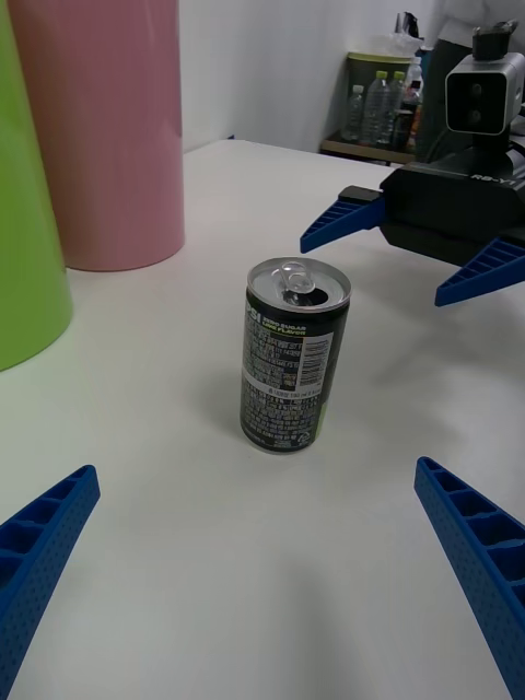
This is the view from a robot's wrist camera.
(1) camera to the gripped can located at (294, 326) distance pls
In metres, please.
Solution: 0.199 m
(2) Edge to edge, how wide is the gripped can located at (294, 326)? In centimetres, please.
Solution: 4.9 cm
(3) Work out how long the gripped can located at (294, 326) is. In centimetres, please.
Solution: 11.1 cm
